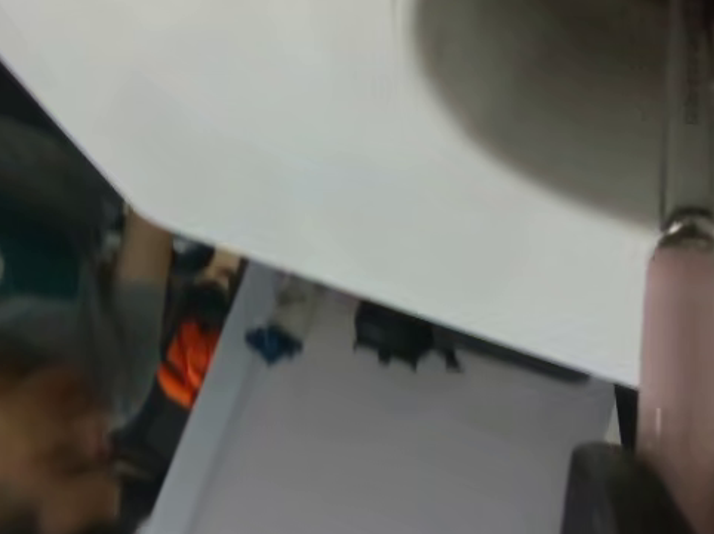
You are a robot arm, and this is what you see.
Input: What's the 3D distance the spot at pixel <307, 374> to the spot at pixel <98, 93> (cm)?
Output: Just about 103.3 centimeters.
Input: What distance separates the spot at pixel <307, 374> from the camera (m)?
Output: That's 1.451 meters.
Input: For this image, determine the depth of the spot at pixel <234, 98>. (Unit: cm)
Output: The depth is 39.7 centimeters.
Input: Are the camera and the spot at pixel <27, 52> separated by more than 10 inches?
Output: Yes
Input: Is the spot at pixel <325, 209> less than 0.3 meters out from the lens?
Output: No
